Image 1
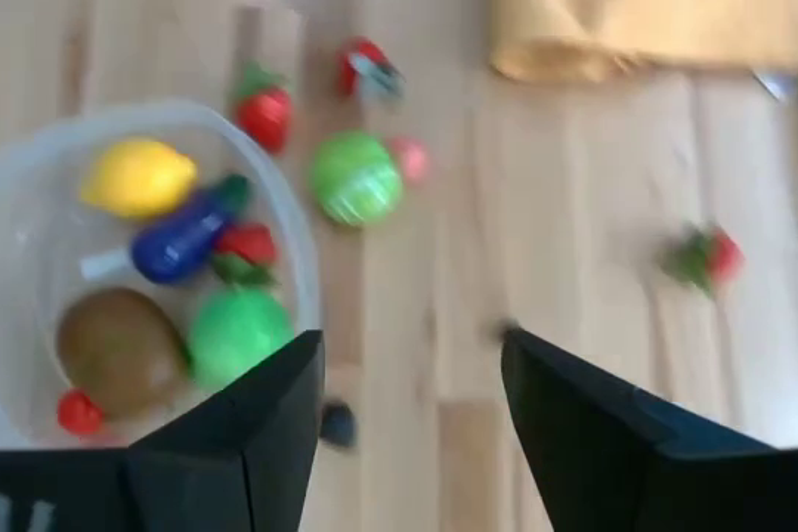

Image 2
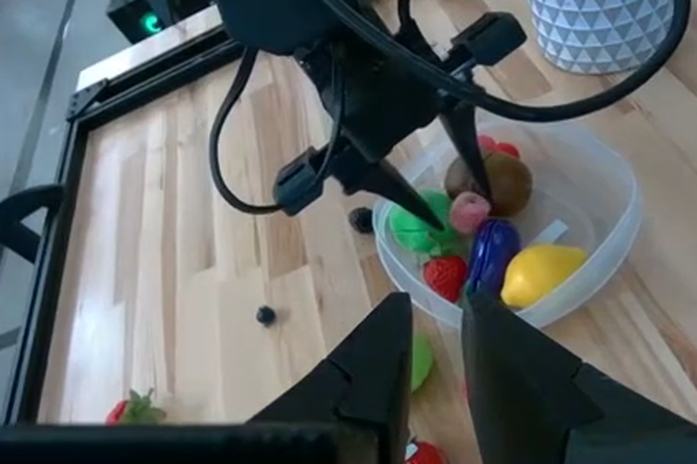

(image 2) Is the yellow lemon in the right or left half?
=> right
